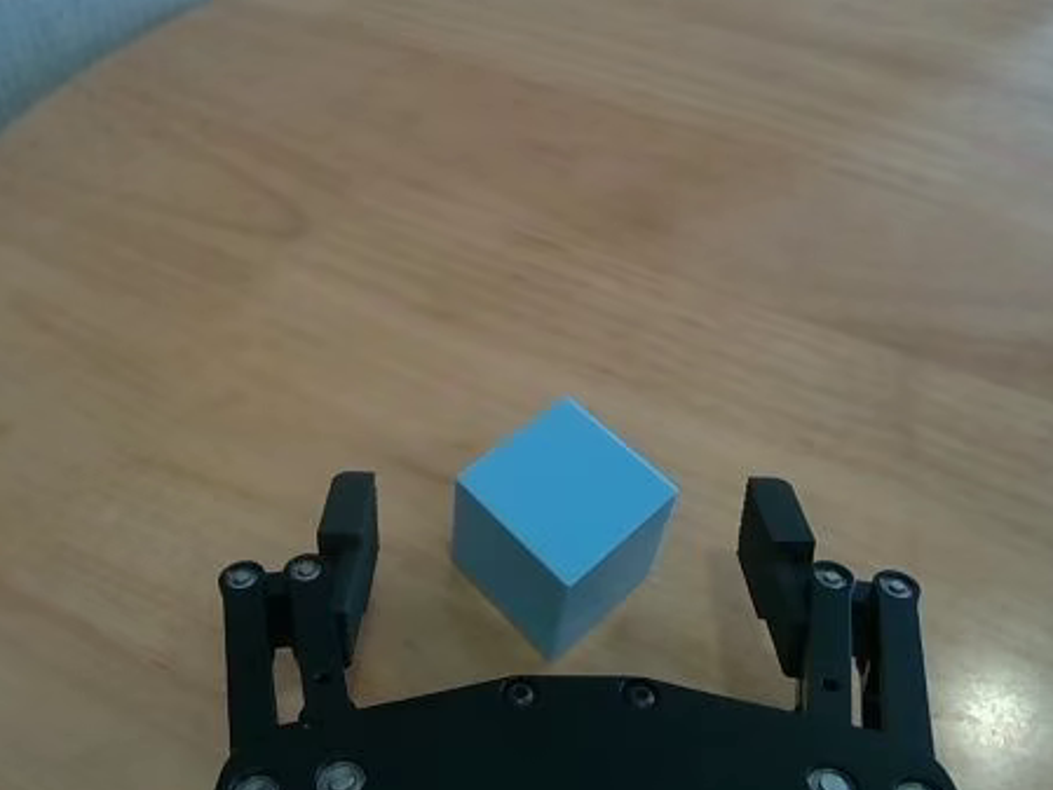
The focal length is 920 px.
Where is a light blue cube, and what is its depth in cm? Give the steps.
Position in the image: (564, 507)
Edges: (485, 592), (630, 448)
Size in the image = √((630 − 485)² + (592 − 448)²) = 204 px
True size ≈ 4.0 cm
Depth = focal length × true size ÷ size in the image = 920 × 4.0 ÷ 204 = 18.0 cm
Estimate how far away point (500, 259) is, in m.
0.26
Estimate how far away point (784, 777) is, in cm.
9.7
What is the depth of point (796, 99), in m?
0.34
